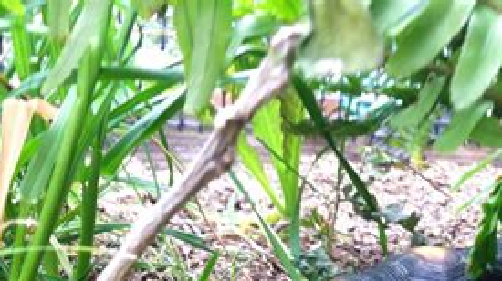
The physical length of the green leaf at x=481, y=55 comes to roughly 1.9 in.
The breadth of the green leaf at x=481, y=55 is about 0.7 in.
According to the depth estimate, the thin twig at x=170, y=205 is 29.3 in from the camera.
